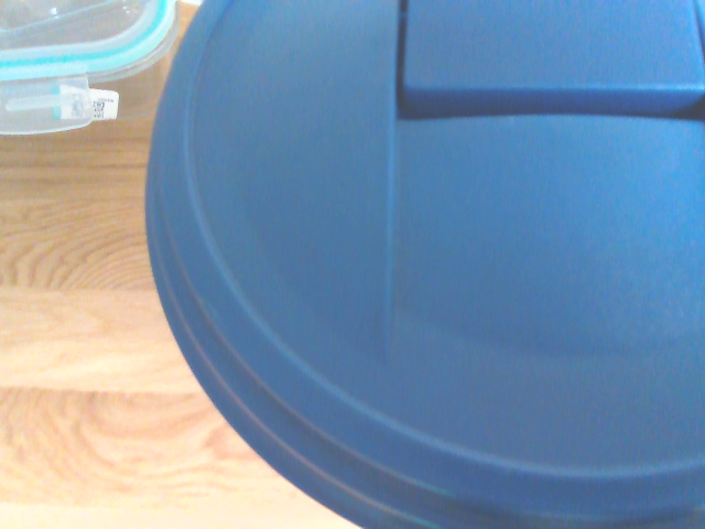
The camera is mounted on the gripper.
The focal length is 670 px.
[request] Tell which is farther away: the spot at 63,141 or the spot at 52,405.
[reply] The spot at 63,141 is the more distant one.
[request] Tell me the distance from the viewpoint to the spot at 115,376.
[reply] Approximately 31.0 centimetres.
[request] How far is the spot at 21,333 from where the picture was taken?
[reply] Maybe 31.9 centimetres.
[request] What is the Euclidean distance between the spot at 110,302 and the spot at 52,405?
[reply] Roughly 5.3 centimetres in a straight line.
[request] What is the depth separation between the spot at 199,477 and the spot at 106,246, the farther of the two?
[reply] About 4.6 centimetres further away.
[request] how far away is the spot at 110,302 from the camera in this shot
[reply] 32.5 centimetres or so.
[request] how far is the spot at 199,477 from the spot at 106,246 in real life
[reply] Roughly 12.5 centimetres.
